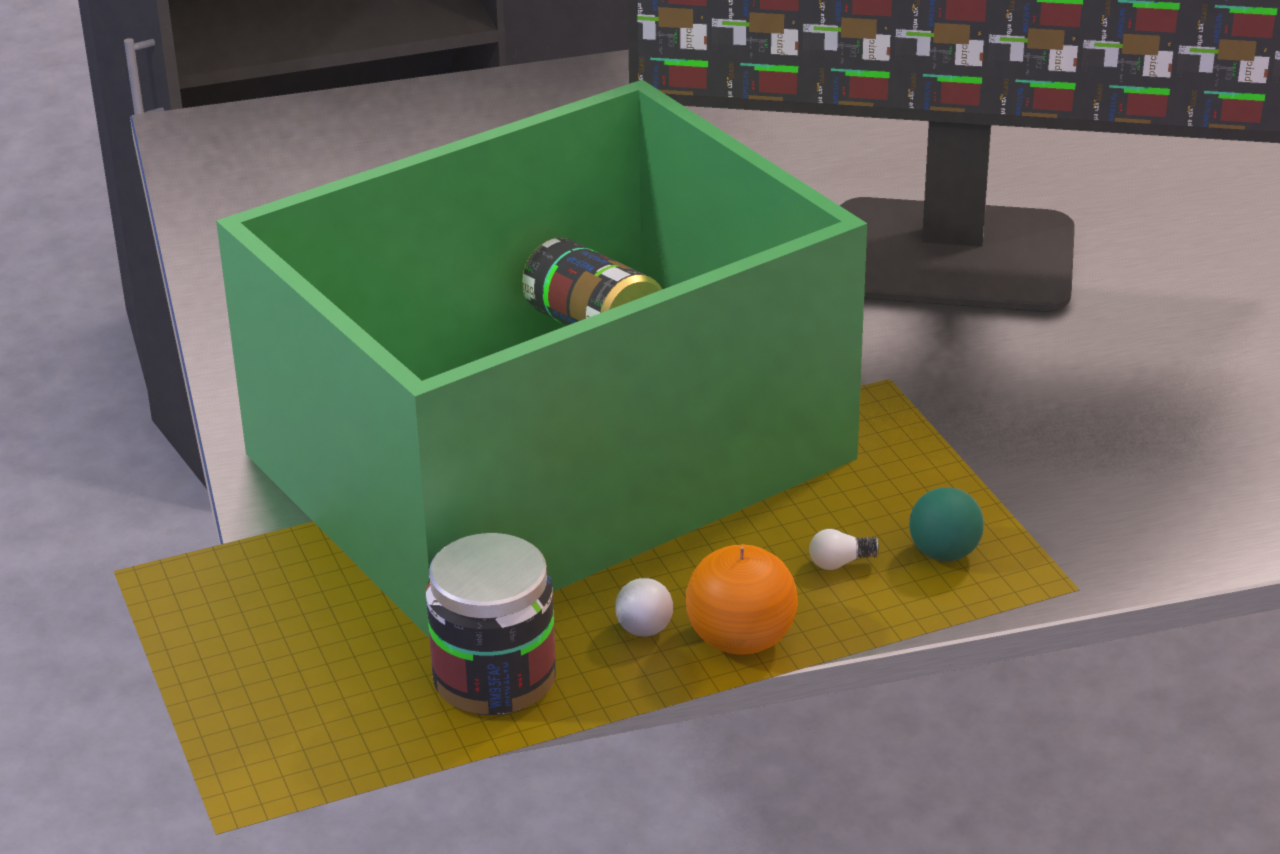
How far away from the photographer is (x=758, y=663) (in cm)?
183.6

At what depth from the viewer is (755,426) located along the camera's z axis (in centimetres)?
195.5

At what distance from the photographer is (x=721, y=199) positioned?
2058mm

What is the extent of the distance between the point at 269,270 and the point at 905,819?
124.6cm

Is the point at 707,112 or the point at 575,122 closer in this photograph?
the point at 575,122

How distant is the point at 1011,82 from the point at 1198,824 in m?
1.021

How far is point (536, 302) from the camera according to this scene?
6.890 feet

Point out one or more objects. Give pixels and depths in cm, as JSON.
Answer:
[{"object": "ball", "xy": [644, 607], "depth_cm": 183.6}, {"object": "bulb", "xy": [840, 548], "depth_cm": 190.7}]

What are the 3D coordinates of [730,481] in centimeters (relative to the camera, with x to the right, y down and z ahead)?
(7.1, 4.3, 196.8)

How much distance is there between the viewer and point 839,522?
1975 millimetres

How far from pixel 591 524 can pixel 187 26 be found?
1689mm

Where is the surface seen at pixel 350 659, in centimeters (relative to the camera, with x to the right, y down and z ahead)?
(-21.2, 17.0, 184.7)

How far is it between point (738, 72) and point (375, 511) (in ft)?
1.948

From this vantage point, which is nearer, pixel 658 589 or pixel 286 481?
pixel 658 589

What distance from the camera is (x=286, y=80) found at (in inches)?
143.02

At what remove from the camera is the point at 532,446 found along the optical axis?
5.984 feet

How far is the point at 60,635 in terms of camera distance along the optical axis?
3.127 meters

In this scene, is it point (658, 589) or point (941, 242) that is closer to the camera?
point (658, 589)
